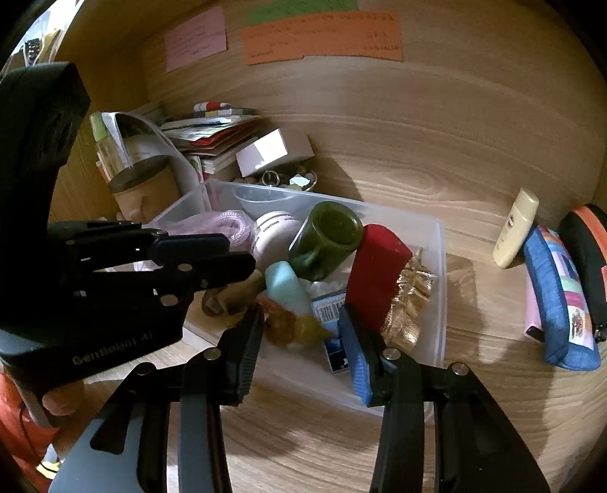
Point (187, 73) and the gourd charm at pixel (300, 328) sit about 424 mm from each other.
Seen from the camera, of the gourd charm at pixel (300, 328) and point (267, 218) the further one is point (267, 218).
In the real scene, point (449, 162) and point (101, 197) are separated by 555 mm, point to point.
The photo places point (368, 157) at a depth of 272 mm.
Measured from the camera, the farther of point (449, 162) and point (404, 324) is point (449, 162).
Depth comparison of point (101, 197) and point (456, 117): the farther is point (101, 197).
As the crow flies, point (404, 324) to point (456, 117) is 236 mm.
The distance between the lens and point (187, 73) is 276 mm.
